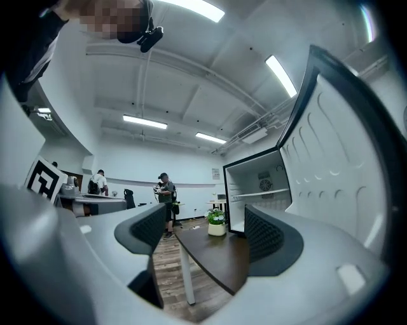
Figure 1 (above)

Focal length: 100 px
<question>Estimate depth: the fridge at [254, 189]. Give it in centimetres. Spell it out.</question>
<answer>sixty-six centimetres</answer>
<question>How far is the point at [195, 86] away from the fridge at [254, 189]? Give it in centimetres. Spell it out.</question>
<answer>two hundred fifty-six centimetres</answer>
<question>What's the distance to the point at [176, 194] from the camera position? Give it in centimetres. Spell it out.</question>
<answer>two hundred forty-four centimetres</answer>
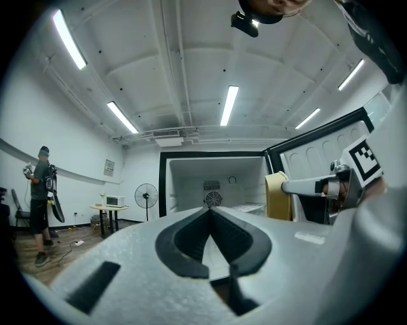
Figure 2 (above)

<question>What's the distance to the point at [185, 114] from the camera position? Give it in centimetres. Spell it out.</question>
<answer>two hundred eighty-nine centimetres</answer>
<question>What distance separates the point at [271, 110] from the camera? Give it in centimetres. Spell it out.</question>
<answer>three hundred three centimetres</answer>
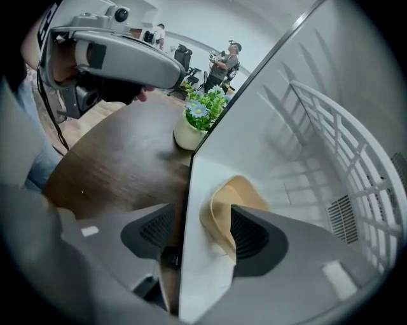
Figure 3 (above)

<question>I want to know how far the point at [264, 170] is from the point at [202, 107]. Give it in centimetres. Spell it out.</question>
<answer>twenty-one centimetres</answer>
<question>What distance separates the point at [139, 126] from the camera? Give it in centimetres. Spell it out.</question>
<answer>twenty-five centimetres</answer>
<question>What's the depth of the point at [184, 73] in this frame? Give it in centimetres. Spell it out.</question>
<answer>seven centimetres</answer>
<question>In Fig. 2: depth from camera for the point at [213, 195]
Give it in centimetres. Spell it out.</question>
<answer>forty-seven centimetres</answer>
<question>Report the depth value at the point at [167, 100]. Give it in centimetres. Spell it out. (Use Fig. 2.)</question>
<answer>two hundred twenty-seven centimetres</answer>
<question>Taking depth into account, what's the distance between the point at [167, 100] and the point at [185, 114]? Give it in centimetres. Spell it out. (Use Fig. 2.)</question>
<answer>seventy-five centimetres</answer>
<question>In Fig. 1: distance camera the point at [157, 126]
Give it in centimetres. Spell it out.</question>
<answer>two hundred forty-one centimetres</answer>
